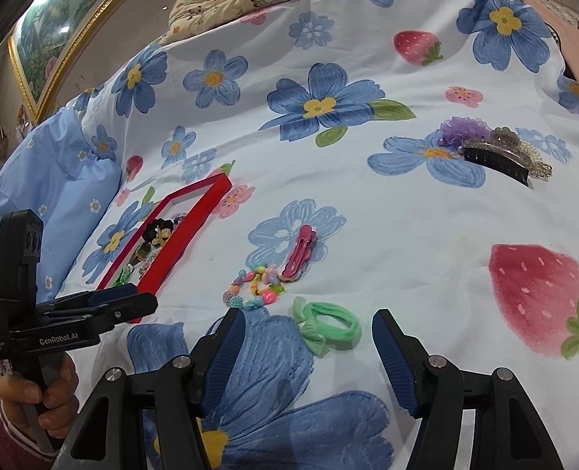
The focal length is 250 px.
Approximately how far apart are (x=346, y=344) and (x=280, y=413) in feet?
0.21

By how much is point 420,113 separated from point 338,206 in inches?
10.94

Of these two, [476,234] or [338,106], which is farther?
[338,106]

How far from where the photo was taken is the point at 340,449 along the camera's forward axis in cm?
9.7

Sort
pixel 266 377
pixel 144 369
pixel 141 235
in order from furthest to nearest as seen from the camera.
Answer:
1. pixel 141 235
2. pixel 144 369
3. pixel 266 377

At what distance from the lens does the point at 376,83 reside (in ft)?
1.50

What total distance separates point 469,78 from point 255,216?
52.5cm

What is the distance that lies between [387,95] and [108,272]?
66.6cm

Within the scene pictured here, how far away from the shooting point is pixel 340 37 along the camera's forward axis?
1.465ft

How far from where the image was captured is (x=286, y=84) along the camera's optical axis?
0.53 meters

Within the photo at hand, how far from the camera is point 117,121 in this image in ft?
2.15

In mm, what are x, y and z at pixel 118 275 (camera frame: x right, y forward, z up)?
(-342, 409, -74)

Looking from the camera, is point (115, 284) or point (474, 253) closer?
point (474, 253)

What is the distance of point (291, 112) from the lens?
1.735 ft

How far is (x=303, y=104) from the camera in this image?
1.717 ft

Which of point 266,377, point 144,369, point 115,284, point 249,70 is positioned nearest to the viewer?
point 266,377

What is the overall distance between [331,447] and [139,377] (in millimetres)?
107

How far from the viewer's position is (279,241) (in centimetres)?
27.0

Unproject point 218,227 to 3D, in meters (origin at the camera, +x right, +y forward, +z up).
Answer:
(-0.101, 0.346, 0.011)

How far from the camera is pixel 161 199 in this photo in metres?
0.57

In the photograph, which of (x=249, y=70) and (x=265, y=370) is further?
(x=249, y=70)

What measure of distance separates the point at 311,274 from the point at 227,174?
328 mm

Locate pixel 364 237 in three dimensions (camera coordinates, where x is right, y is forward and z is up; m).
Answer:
(0.069, 0.222, -0.002)
